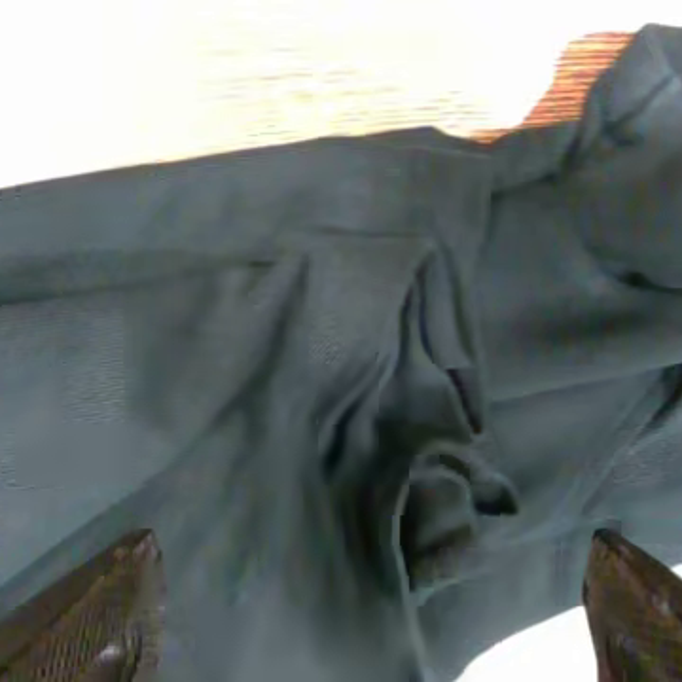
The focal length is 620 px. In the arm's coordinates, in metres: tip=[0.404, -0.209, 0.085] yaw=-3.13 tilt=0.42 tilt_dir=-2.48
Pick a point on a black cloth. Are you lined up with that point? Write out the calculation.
Black cloth: pixel (376, 358)
Going straight down, the gripper lands at: (278, 404)
Error right in the picture ≈ 0.026 m
Error up in the picture ≈ 0.013 m
Picture right, in the arm's axes = (cos(yaw), sin(yaw)) = (cos(-3.13), sin(-3.13)) = (-1.000, -0.012)
Picture up, in the arm's axes = (-sin(yaw), cos(yaw)) = (0.012, -1.000)
Move = error right · picture right + error up · picture up = 0.026 · (-1.000, -0.012) + 0.013 · (0.012, -1.000) = (-0.026, -0.013) m
Target = tip + move = (0.404, -0.209) + (-0.026, -0.013) = (0.378, -0.222) m
Length of the move = √((-0.026)² + (-0.013)²) = 0.029 m
Lined up (within 0.02 m)? 0.029 ≥ 0.02, so no
